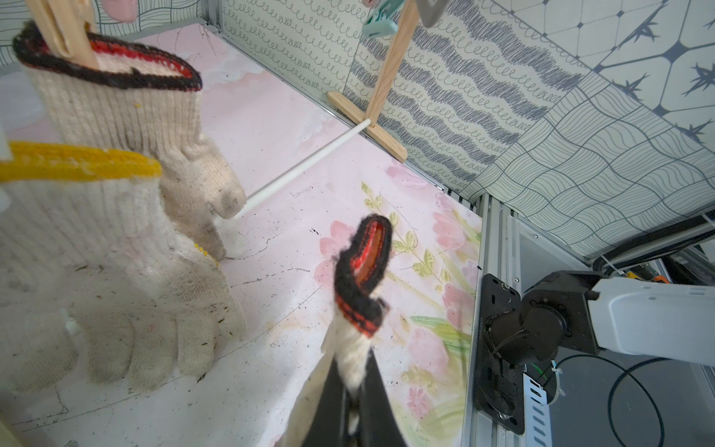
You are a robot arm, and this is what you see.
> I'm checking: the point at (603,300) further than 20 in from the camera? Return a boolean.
false
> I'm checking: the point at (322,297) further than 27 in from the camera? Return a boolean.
false
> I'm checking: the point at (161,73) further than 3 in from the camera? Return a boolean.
true
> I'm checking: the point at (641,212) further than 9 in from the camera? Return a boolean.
true
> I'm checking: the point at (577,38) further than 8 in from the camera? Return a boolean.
true
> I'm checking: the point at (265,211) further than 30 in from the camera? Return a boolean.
false
